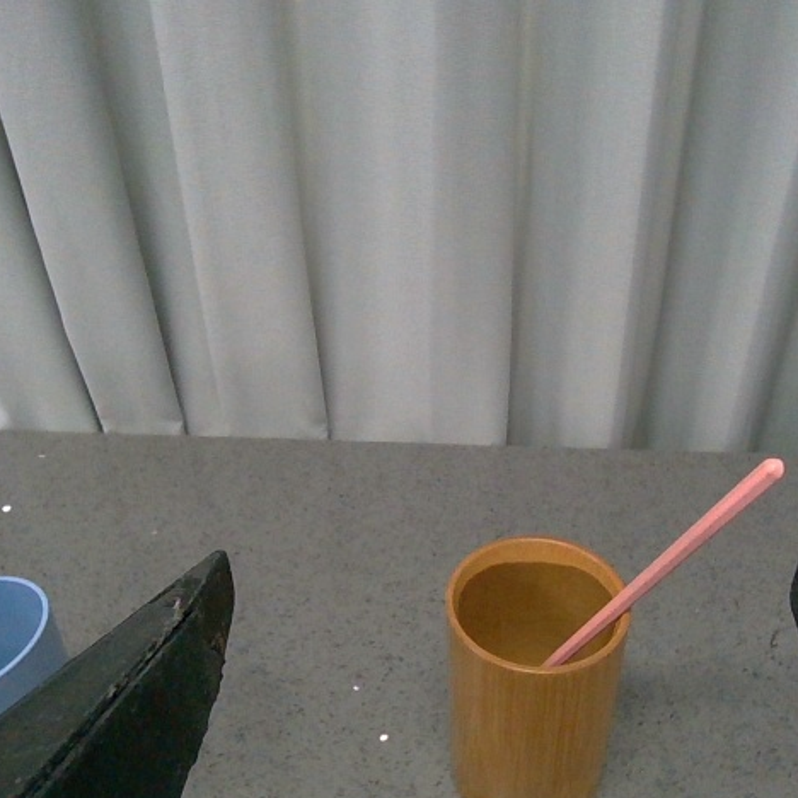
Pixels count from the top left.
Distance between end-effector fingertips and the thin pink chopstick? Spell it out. Eighteen centimetres.
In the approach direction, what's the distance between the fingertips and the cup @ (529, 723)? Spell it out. Eleven centimetres.
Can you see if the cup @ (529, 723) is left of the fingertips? No.
